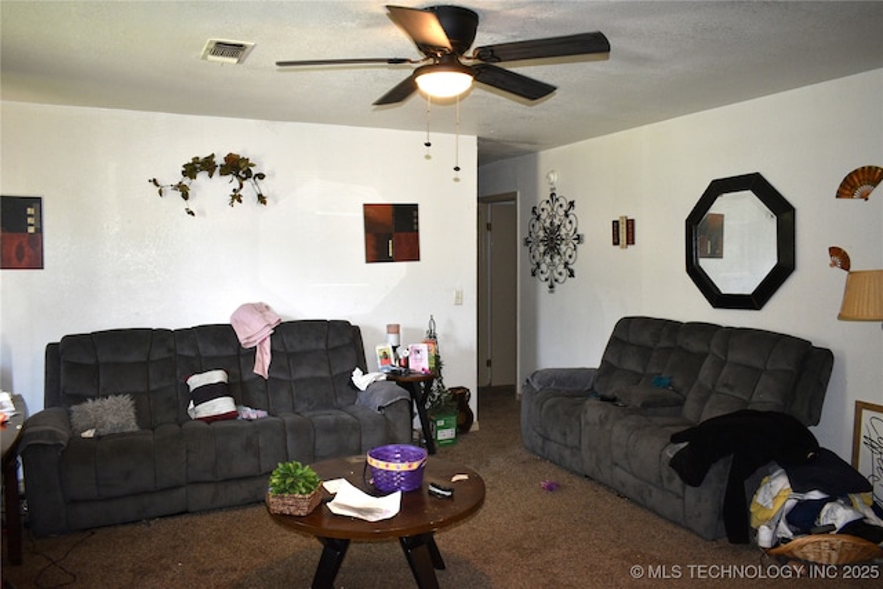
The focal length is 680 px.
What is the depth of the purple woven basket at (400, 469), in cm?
281.2
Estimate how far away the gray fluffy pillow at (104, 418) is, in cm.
387.1
